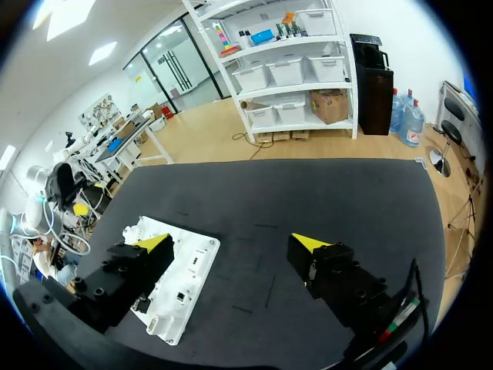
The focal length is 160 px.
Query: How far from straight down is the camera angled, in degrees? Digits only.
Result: 45
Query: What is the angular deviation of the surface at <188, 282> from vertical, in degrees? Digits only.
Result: 89
